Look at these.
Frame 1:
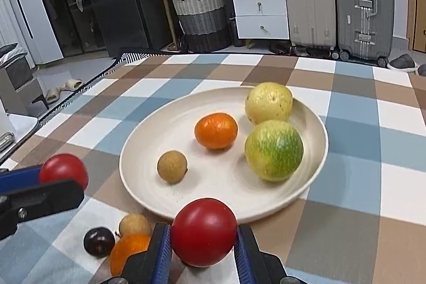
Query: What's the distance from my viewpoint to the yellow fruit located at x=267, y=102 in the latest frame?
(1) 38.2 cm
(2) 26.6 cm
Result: (2)
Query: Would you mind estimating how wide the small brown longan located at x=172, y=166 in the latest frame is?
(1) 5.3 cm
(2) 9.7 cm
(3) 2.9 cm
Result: (3)
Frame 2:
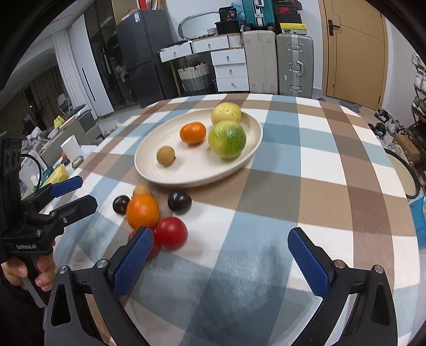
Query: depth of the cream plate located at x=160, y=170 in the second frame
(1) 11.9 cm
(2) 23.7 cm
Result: (2)
